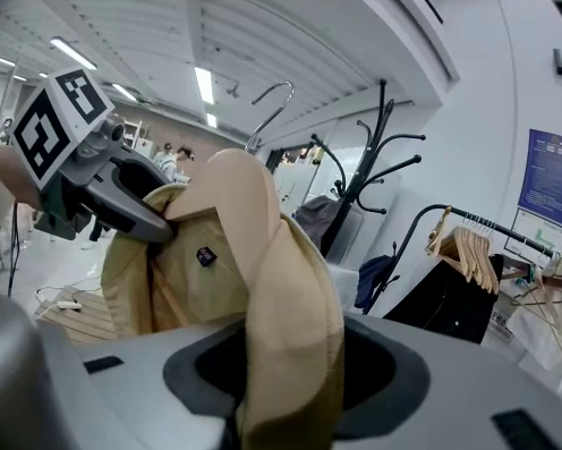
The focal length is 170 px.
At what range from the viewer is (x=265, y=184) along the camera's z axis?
0.110 meters

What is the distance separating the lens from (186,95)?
301.2 centimetres

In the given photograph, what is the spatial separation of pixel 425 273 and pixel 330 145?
1.714 metres

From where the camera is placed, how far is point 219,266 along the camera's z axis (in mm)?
133

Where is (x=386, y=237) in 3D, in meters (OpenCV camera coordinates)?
(0.676, 0.081, 0.974)

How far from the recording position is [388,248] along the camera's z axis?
94.4cm

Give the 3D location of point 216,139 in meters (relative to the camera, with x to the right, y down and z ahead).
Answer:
(-1.848, -2.396, 4.487)

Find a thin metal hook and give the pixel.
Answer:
[272,116]

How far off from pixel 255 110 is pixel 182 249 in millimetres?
3743

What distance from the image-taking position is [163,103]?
3.611 m

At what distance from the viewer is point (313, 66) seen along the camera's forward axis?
1.374m

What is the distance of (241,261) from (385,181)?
1.025 meters

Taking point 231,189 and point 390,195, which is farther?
point 390,195

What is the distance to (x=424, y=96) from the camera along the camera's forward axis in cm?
80.6

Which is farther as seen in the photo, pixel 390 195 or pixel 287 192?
pixel 287 192

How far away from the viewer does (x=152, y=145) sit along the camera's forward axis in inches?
157.79

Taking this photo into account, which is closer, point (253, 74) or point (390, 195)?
point (390, 195)

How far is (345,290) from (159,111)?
18.794 feet
